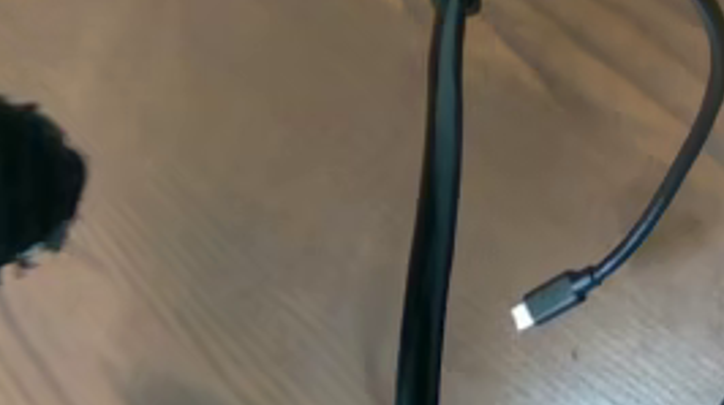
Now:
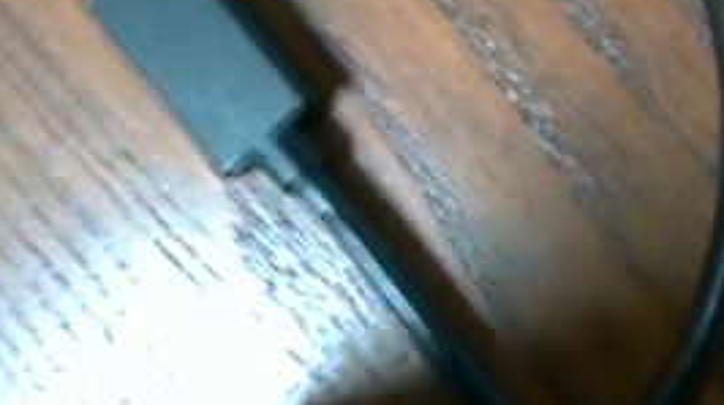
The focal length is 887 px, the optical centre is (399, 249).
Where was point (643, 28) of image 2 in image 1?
out of view
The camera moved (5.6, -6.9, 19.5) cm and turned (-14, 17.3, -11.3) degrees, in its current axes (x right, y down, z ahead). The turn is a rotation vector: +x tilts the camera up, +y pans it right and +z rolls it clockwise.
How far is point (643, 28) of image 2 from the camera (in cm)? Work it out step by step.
Match in image 1: out of view, so can't triangulate
Depth by eye ≈ 9.5 cm
